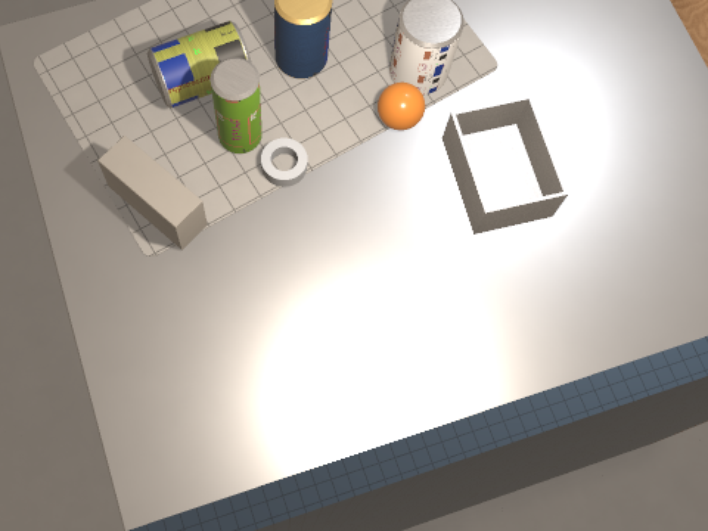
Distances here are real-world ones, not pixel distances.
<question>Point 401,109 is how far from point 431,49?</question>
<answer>Approximately 77 mm.</answer>
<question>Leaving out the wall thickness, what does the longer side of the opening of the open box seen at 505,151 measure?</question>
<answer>Approximately 121 mm.</answer>
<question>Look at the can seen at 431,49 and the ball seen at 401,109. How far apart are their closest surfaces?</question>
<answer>Approximately 7 mm.</answer>
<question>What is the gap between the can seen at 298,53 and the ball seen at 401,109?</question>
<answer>Approximately 84 mm.</answer>
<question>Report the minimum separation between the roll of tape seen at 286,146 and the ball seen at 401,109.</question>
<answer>Approximately 98 mm.</answer>
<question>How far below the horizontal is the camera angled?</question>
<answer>Approximately 70 degrees.</answer>
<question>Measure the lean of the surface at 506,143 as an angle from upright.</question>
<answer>Approximately 90 degrees.</answer>
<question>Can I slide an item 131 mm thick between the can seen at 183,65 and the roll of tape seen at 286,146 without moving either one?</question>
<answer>No.</answer>
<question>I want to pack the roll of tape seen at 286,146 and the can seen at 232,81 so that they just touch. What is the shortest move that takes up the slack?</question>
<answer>Approximately 13 mm.</answer>
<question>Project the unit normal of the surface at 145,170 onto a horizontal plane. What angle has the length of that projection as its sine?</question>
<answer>Approximately 0 degrees.</answer>
